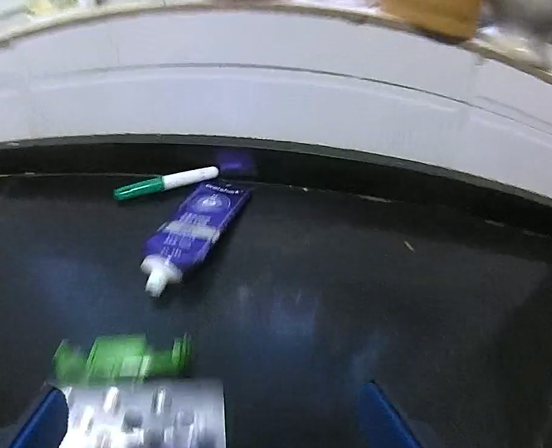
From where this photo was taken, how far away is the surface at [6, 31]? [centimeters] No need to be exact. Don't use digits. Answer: Twenty-nine centimetres.
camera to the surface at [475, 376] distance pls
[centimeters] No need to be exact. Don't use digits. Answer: Twenty-two centimetres.
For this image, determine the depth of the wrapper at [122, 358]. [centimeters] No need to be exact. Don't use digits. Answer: Eighteen centimetres.
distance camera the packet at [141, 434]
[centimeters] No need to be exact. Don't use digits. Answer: Seventeen centimetres.
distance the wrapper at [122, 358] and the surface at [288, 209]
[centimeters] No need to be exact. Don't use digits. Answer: Twenty centimetres.
